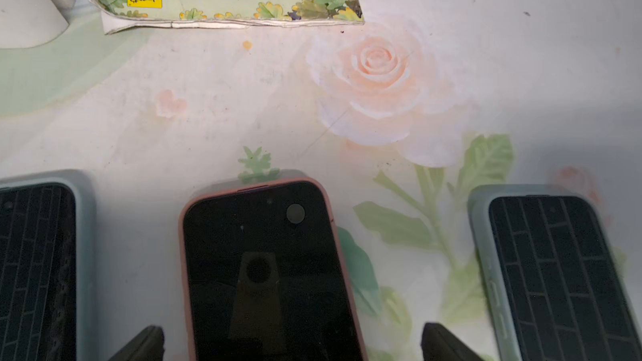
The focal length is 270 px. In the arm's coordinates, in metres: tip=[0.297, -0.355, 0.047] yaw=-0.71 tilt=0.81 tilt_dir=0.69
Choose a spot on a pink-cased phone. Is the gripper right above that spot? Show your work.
Pink-cased phone: at (238, 190)
Going straight down, the gripper lands at: (283, 318)
Error right in the image: about -0.022 m
Error up in the image: about 0.055 m
Image right, in the arm's axes = (cos(yaw), sin(yaw)) = (cos(-0.71), sin(-0.71)) = (0.758, -0.652)
Image up, in the arm's axes = (-sin(yaw), cos(yaw)) = (0.652, 0.758)
Move = error right * image right + error up * image up = -0.022 * (0.758, -0.652) + 0.055 * (0.652, 0.758) = (0.019, 0.056) m
Goal = tip + move = (0.297, -0.355) + (0.019, 0.056) = (0.316, -0.299) m
Length of the move = sqrt(0.019^2 + 0.056^2) = 0.059 m
Lined up (within 0.02 m)? 0.059 >= 0.02, so no
